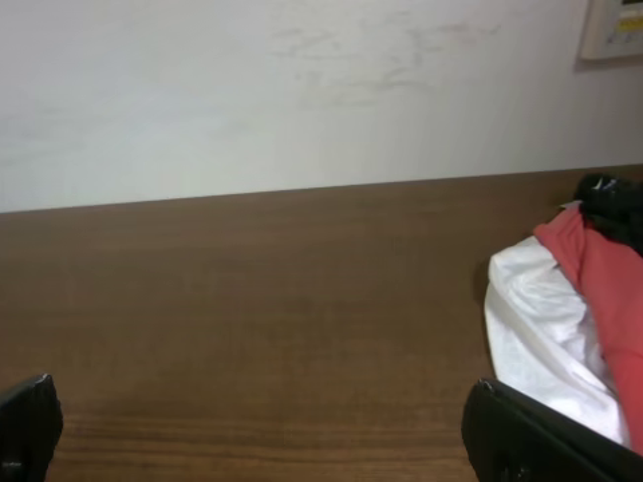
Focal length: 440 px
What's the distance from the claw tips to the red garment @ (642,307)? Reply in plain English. Right now, the red garment is 357 mm from the gripper tips.
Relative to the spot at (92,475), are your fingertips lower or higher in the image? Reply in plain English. In the image, the fingertips appear higher than the spot at (92,475).
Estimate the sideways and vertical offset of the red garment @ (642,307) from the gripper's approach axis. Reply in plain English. To center the red garment @ (642,307) on the tool axis, the gripper moves 278 mm to the right and 105 mm down.
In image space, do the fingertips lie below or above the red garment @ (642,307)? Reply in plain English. The fingertips appear below the red garment @ (642,307) in the picture.
